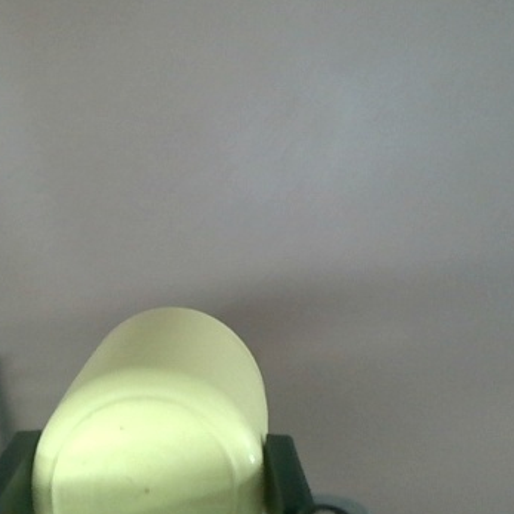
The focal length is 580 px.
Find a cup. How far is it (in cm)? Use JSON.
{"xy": [150, 451], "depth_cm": 13.0}
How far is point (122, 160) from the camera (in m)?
0.385
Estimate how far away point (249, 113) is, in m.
0.371
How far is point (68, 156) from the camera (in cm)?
39.0
